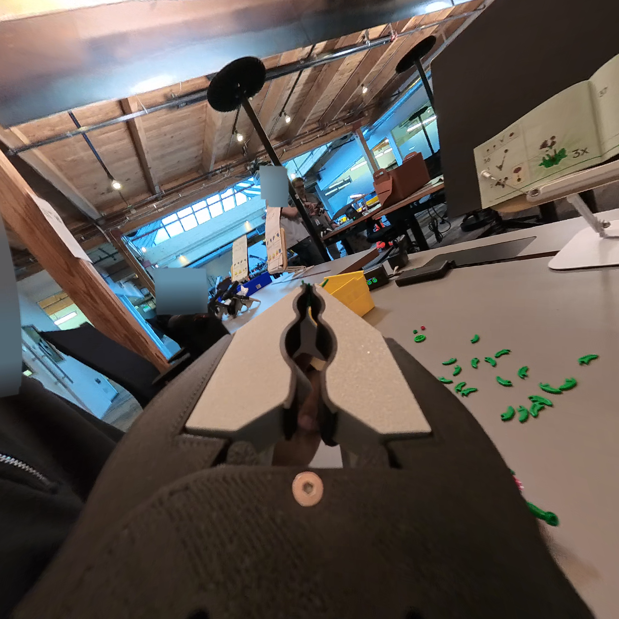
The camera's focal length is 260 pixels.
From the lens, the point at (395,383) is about 0.08 m away.
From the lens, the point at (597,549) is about 0.16 m away.
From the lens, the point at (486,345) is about 0.36 m away.
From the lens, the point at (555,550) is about 0.17 m away.
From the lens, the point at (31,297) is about 4.87 m away.
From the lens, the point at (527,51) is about 0.36 m away.
